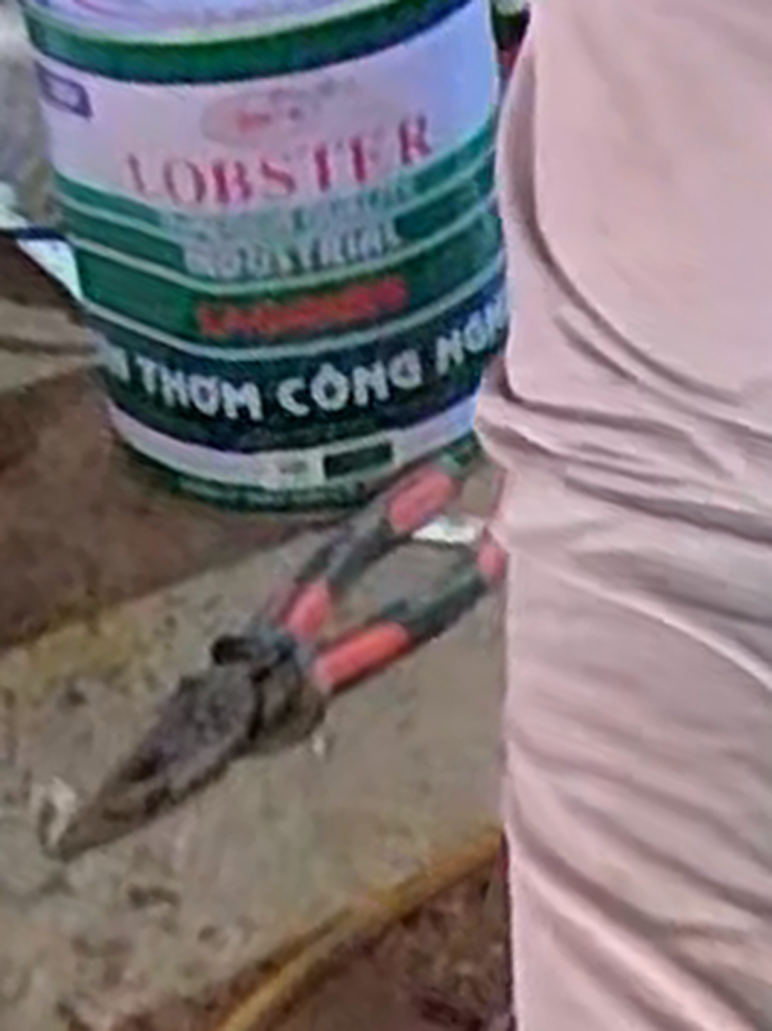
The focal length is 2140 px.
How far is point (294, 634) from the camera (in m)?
0.69
